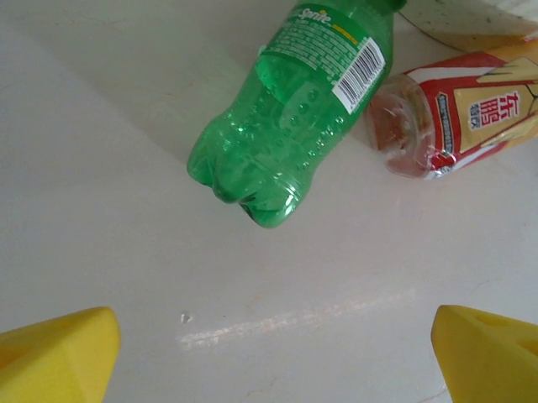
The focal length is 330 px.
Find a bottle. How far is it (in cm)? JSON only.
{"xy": [311, 83], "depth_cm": 14.6}
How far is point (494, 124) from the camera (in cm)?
16.5
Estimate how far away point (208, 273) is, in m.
0.204
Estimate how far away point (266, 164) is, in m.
0.151
